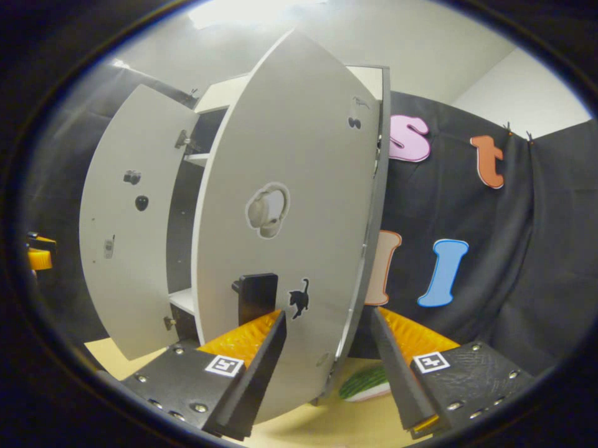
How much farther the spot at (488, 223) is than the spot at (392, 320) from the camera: 394mm.
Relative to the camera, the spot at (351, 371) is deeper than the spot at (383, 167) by 294mm.
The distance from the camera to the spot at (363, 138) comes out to 273mm.
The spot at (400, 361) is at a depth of 65mm.
